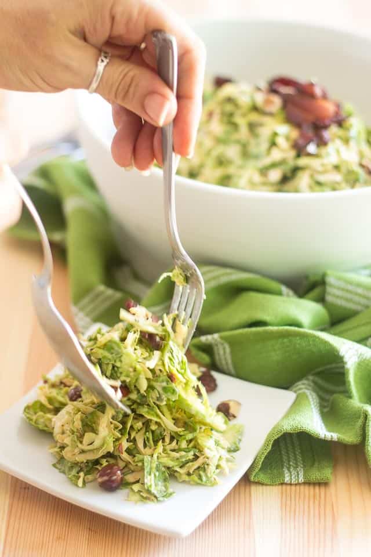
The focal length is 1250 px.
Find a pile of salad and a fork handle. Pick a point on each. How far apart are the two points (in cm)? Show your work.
Pile of salad: at (152, 419), depth ≈ 67.9 cm
Fork handle: at (168, 152), depth ≈ 68.7 cm
Gap across the image ≈ 14.6 cm
Depth gap = 68.7 - 67.9 = 0.8 cm
Distance = sqrt(gap across the image^2 + depth gap^2) = sqrt(14.6^2 + 0.8^2) = 14.6 cm
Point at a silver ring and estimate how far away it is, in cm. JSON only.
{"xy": [99, 70], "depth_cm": 67.8}
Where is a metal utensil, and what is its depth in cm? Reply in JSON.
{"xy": [181, 258], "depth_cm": 71.0}
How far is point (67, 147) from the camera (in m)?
1.031
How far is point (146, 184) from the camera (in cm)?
79.1
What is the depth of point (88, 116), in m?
0.839
